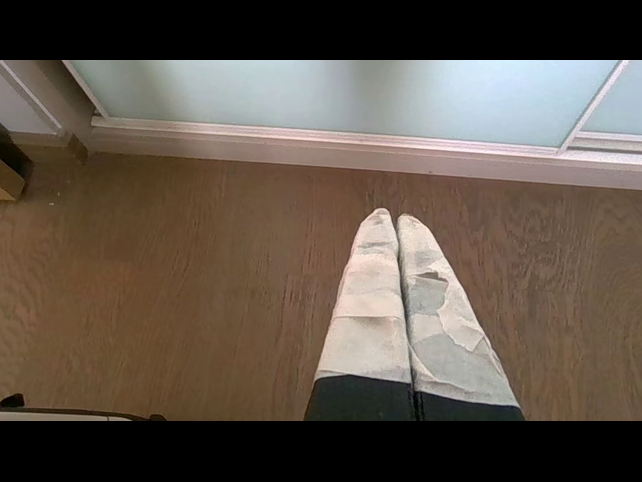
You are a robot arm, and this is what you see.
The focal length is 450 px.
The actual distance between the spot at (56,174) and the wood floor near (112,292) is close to 27 centimeters.
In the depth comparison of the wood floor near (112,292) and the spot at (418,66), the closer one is the spot at (418,66).
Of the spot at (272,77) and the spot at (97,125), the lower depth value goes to the spot at (272,77).
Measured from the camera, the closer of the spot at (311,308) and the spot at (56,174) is the spot at (311,308).
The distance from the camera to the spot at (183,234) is 81 centimeters.
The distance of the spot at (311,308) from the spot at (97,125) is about 51 centimeters.
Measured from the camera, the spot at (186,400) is 70 centimeters away.
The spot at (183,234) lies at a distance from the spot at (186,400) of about 28 centimeters.
